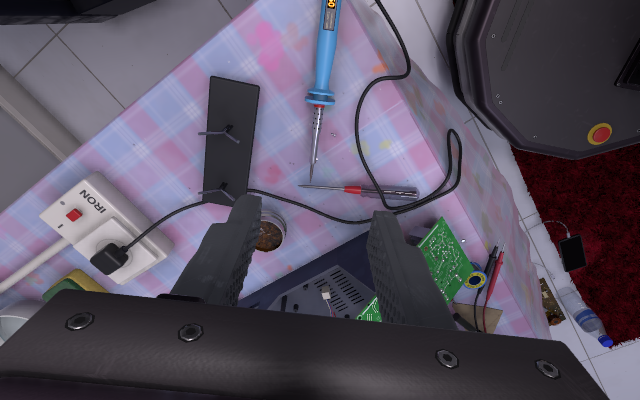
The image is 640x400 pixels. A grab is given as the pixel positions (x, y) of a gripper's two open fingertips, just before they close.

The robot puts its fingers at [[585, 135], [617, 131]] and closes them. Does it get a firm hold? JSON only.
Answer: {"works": true}

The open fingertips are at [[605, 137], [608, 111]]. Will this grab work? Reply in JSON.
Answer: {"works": false, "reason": "finger_hits_object"}

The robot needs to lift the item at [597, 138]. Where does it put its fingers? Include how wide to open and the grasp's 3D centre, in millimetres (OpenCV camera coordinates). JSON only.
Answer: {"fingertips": [[595, 151], [606, 117]], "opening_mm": 74, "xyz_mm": [598, -139, 742]}

